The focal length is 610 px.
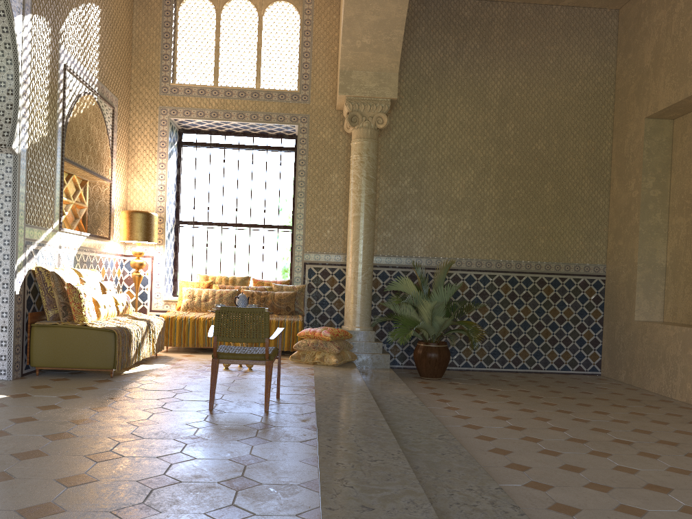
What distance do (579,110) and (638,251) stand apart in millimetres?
3588

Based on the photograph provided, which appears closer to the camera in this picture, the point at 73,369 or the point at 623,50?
the point at 73,369

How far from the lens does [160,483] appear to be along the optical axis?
441 centimetres

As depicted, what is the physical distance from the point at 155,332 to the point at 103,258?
7.50ft

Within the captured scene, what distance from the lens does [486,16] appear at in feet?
45.8

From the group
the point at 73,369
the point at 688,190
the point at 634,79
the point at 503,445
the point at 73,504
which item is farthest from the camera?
the point at 634,79

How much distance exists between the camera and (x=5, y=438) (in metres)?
5.41

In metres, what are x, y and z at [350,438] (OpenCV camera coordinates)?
(0.05, 1.77, 5.93)

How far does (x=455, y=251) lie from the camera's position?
542 inches

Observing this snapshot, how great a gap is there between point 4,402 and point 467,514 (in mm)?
5383

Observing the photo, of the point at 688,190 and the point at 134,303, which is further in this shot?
the point at 134,303

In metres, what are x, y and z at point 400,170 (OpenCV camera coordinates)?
(1.23, -1.99, 13.74)

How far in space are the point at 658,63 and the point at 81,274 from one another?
11.7 meters

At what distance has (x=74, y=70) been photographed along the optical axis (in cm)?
1031

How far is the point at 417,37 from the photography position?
13864 millimetres

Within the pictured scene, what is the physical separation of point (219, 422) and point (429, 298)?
21.6 ft

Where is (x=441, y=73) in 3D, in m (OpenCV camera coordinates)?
(2.13, -4.17, 13.87)

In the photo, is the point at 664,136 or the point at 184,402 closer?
the point at 184,402

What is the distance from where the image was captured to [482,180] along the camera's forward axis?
13848 millimetres

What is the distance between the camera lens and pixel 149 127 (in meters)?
13.4

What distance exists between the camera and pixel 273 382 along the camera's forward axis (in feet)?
29.3

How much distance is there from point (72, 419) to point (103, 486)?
2250 millimetres

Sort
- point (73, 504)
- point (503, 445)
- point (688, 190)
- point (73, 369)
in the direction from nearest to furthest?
point (73, 504) → point (503, 445) → point (73, 369) → point (688, 190)
